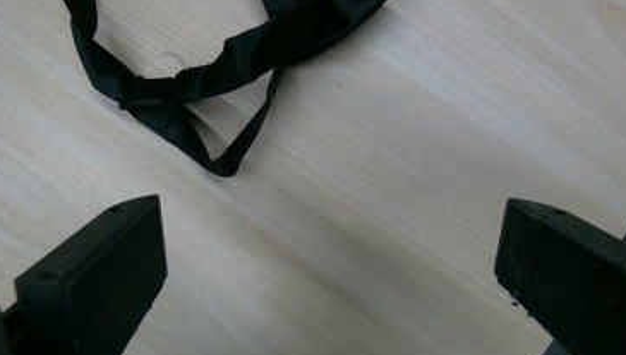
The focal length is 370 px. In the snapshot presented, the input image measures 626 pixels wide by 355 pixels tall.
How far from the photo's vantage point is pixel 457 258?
5.74 inches

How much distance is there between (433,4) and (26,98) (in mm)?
171

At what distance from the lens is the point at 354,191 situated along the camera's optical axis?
5.81 inches

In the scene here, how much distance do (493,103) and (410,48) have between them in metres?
0.039

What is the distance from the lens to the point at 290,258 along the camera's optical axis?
146 mm

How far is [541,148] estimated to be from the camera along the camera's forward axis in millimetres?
147

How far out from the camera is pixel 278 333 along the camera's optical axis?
0.475 ft

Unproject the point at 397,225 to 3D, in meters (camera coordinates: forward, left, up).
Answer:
(0.147, -0.033, -0.019)

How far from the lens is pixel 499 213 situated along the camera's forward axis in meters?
0.147

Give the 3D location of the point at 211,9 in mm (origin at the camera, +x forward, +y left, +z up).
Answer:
(152, 41, 69)

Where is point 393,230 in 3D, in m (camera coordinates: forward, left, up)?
(0.147, -0.031, -0.021)

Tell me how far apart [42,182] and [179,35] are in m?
0.083

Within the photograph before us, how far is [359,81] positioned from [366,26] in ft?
0.073

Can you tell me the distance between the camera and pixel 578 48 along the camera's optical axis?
5.88 inches

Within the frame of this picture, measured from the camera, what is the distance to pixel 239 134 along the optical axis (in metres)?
0.142

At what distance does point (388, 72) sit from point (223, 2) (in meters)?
0.073

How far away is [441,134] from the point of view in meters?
0.148

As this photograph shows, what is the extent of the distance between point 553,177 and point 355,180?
0.248ft
